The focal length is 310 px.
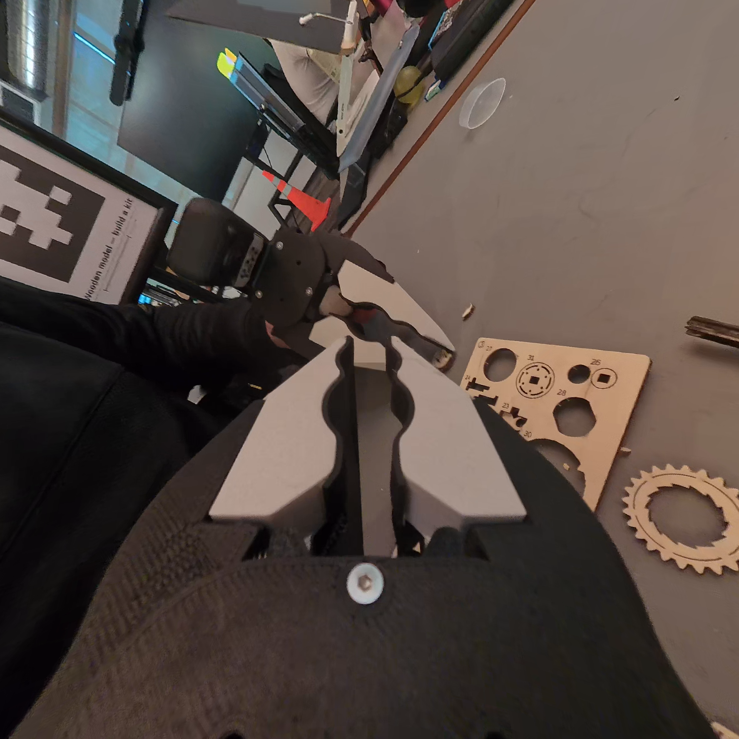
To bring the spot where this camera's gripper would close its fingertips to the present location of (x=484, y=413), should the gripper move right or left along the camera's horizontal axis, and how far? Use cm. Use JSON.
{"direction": "right", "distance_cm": 3.3}

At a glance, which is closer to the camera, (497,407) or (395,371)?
(395,371)

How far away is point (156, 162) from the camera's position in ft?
10.059

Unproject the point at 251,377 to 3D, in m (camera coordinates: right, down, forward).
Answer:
(-0.155, 0.011, 0.406)

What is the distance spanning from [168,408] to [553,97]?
0.427m

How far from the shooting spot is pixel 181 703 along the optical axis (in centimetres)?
3.8

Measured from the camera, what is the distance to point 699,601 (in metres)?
0.102

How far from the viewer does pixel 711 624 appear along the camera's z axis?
0.099 m

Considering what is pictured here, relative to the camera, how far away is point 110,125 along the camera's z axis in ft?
12.727

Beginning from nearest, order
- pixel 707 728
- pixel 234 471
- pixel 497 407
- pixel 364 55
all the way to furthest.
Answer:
pixel 707 728 < pixel 234 471 < pixel 497 407 < pixel 364 55

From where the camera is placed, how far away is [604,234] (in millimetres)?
172

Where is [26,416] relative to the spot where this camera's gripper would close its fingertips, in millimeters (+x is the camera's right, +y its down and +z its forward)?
(-239, 48, 63)

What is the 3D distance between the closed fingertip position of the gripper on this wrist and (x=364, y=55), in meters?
1.213

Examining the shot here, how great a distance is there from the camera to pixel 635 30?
0.205 m

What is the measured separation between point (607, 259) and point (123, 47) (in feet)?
12.697

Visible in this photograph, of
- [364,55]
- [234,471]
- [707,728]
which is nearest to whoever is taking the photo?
[707,728]

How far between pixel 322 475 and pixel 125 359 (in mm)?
391

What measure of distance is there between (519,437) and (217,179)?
13.282 feet

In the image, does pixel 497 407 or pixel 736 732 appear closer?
pixel 736 732

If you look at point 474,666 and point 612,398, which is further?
point 612,398

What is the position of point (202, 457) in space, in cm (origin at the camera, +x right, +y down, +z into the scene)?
(-4.1, 2.1, 7.5)

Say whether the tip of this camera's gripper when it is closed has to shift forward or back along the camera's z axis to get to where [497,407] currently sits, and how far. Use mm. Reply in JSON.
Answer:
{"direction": "forward", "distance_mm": 25}

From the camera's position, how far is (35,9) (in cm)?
271.1

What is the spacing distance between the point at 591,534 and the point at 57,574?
0.935 ft

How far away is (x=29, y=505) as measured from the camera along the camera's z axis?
19.7 centimetres

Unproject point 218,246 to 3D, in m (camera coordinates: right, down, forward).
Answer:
(-0.079, -0.065, 0.162)

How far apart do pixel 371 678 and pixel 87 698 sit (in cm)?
3.5
